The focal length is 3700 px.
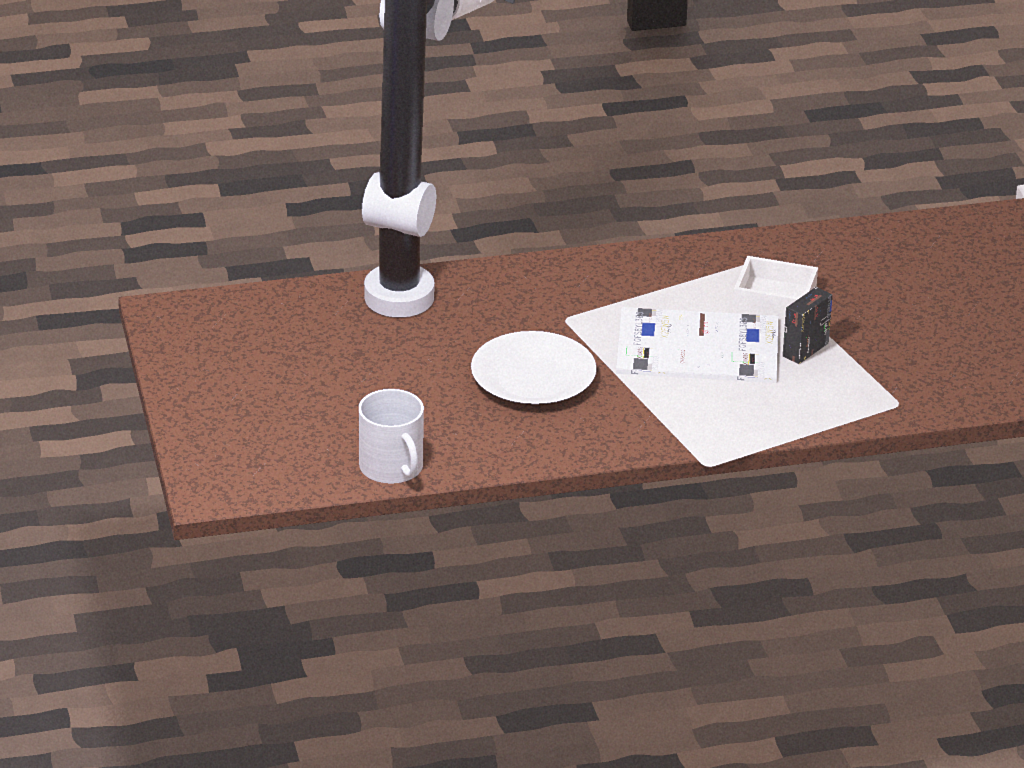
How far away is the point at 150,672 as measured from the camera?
19.641ft

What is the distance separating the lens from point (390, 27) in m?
5.255

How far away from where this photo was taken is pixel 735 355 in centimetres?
540.9

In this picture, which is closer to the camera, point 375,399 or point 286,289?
point 375,399

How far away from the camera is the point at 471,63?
756.7 cm

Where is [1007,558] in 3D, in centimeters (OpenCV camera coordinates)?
(83.9, 29.5, 626.8)

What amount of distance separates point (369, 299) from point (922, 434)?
2.784 feet

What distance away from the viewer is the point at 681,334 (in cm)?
545.0

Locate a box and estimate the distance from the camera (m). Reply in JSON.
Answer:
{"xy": [807, 325], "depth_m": 5.380}

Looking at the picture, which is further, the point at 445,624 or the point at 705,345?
the point at 445,624

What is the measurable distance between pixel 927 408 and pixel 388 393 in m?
0.785

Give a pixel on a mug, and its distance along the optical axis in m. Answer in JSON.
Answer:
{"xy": [391, 436], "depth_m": 5.112}

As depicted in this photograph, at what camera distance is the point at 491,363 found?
5380 millimetres

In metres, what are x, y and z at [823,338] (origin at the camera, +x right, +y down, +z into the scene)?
(0.457, -0.067, 5.434)

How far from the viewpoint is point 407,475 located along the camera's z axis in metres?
5.131

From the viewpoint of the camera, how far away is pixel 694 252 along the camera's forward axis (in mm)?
5646

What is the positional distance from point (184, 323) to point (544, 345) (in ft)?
1.754

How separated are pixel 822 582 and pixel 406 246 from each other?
1153mm

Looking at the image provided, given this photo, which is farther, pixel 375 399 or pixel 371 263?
pixel 371 263
